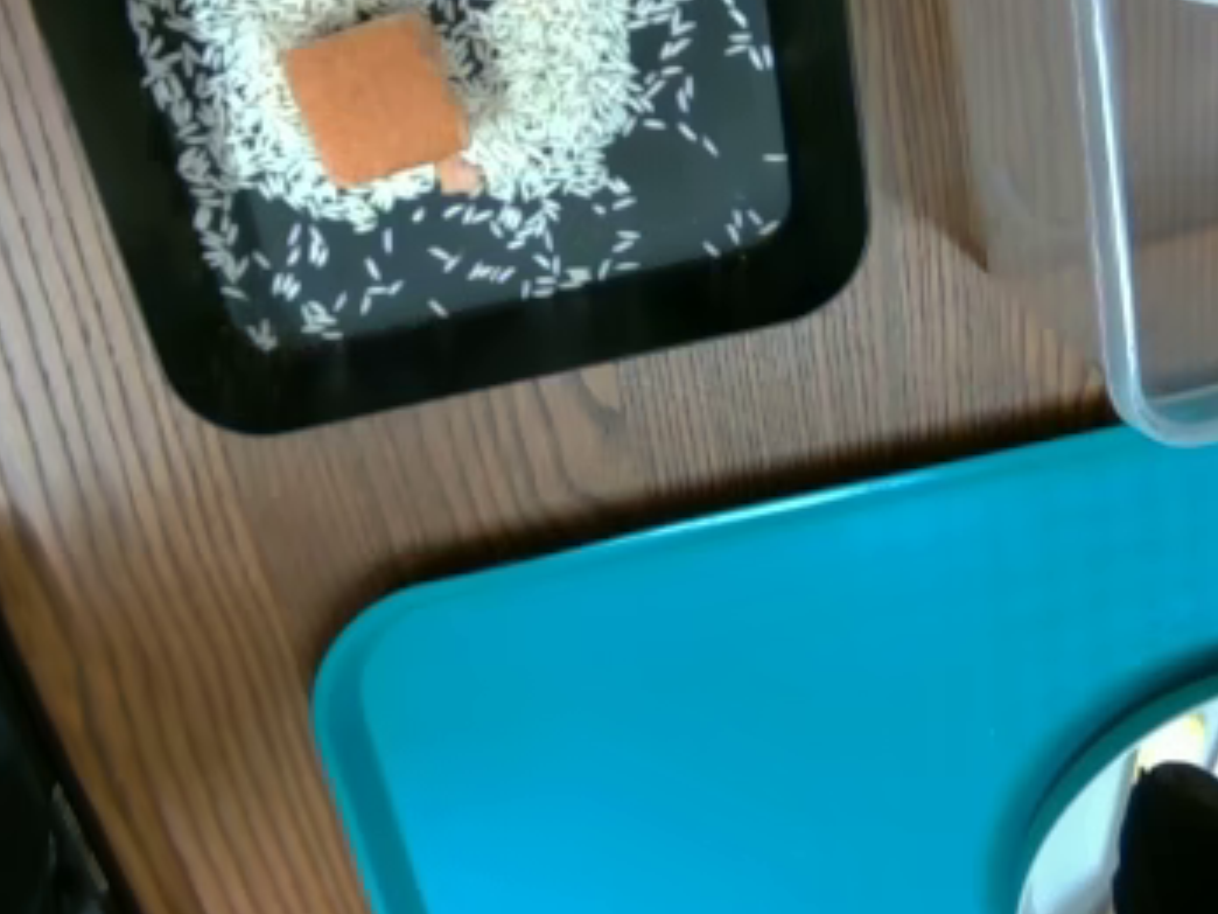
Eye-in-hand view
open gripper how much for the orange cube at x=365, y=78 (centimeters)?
Approx. 3.7 cm.
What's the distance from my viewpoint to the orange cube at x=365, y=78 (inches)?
Approx. 11.1 in.
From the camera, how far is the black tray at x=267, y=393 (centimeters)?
Approx. 32.5 cm.
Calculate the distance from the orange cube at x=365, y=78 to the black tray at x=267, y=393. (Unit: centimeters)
Approx. 9.6 cm.
